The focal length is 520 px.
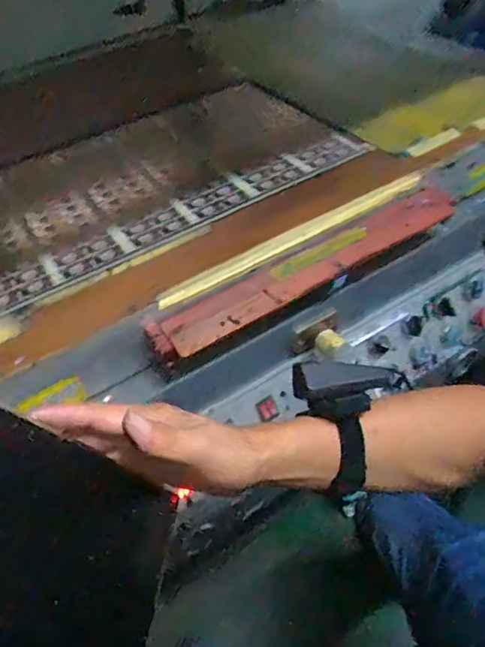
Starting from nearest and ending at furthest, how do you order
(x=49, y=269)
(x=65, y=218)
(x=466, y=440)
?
(x=466, y=440) → (x=49, y=269) → (x=65, y=218)

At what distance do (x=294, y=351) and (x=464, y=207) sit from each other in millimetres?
309

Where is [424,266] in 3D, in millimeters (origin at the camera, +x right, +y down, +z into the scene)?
(248, -77, 704)

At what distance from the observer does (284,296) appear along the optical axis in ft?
1.78

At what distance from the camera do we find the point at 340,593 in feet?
1.89

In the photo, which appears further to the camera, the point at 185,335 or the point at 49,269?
the point at 49,269

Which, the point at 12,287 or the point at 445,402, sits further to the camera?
the point at 12,287

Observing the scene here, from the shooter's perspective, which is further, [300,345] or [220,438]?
[300,345]

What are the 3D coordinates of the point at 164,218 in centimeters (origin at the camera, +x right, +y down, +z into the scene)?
(-9.4, -12.6, 62.0)

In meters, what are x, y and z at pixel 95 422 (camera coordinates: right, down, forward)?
(-0.094, 0.063, 0.330)

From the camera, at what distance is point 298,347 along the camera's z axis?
631 mm

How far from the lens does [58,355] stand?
49.2 centimetres

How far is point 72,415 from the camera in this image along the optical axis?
32.7 centimetres

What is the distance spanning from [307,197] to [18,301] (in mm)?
379

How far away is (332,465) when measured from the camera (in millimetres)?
381

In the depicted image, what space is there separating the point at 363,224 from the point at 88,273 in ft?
1.05

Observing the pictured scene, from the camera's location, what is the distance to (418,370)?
2.428 feet

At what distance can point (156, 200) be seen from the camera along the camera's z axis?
648mm

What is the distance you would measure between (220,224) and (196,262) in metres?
0.07

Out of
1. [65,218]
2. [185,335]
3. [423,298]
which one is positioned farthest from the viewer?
[423,298]

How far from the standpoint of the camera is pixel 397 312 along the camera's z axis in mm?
698

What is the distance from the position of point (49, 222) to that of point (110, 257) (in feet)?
0.37

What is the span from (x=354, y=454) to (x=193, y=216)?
356mm
